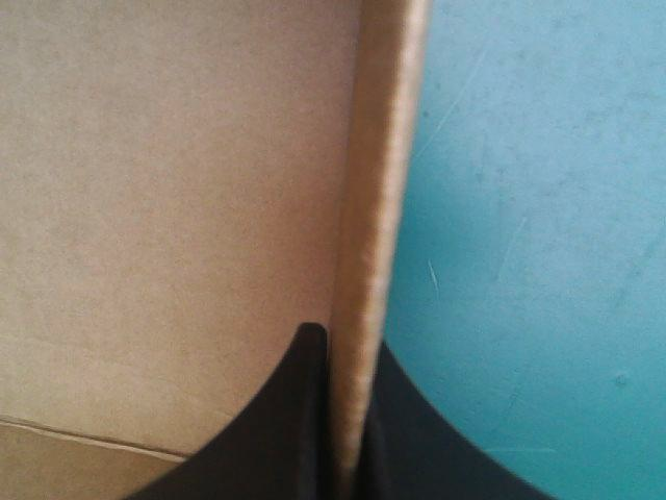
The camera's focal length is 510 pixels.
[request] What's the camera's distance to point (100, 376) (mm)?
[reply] I'd say 193 millimetres.
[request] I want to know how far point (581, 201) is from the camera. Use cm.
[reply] Somewhere near 16.9 centimetres.
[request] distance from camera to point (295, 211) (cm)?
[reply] Estimated at 17.3 centimetres.
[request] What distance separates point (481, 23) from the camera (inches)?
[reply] 6.3 inches.
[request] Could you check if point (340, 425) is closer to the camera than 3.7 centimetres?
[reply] No
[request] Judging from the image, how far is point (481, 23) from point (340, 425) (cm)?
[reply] 12.8 centimetres or so.
